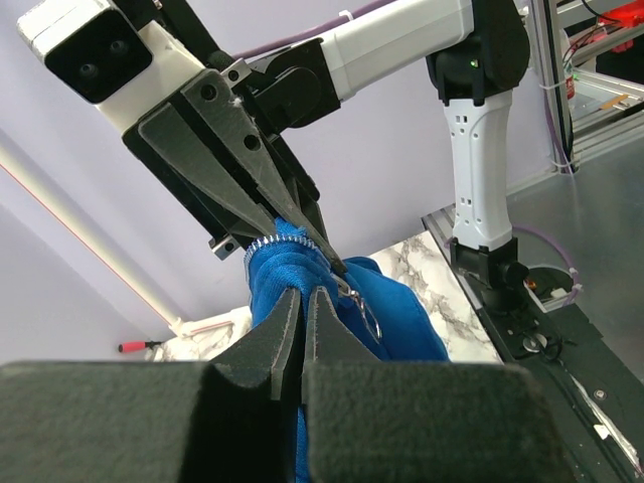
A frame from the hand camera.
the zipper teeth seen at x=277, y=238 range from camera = 7.5 in
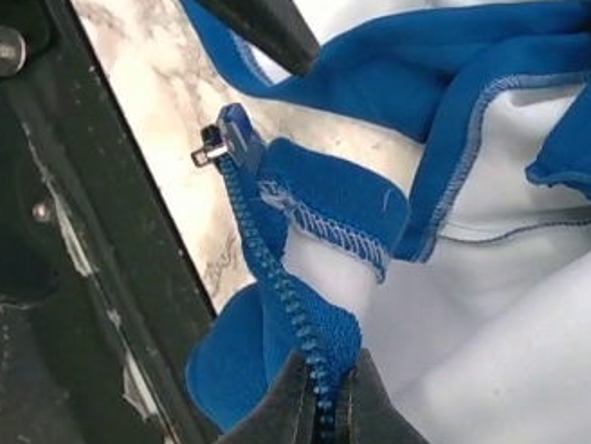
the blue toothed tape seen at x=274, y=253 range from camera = 5.4 in
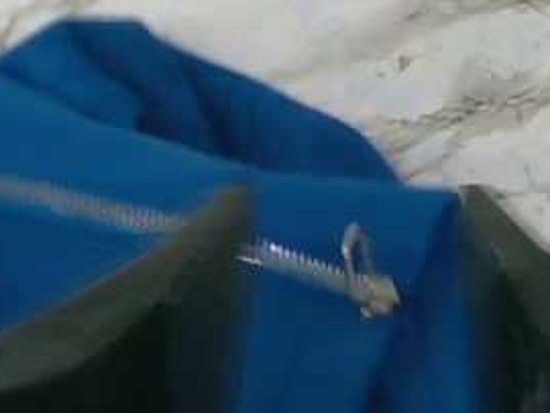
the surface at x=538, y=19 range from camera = 14.3 in
